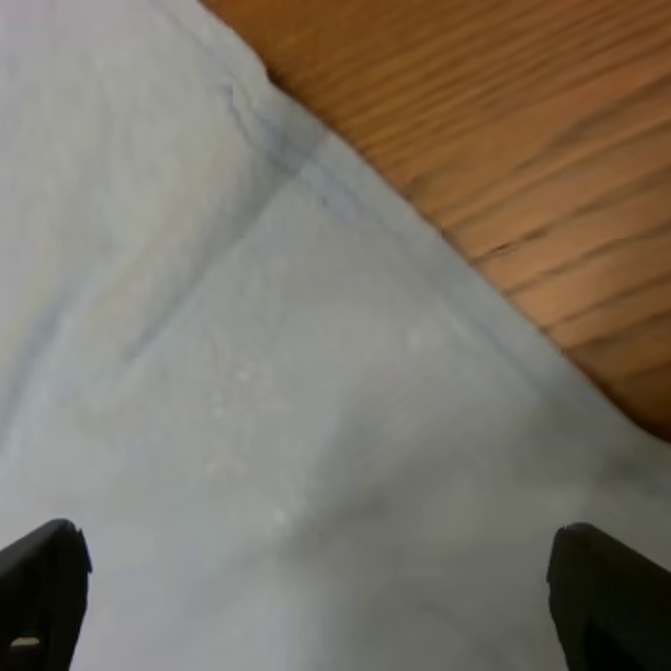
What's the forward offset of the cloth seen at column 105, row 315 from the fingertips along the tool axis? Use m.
roughly 0.120 metres

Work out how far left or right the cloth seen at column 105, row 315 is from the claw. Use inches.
left by 2.9 inches

